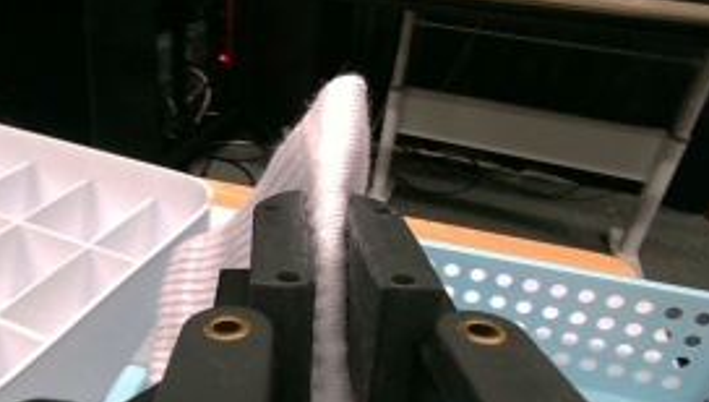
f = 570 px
Camera-to-surface at x=504, y=129 range?
approx. 1.72 m

How far into the scene is the surface at x=439, y=210, counting from the camera?
approx. 1.90 m

How much distance separates the camera from the ribbed cloth at x=324, y=170?
approx. 0.11 m

Which one is closer to the lens, the surface at x=6, y=366 or the surface at x=660, y=212, in this image?
the surface at x=6, y=366

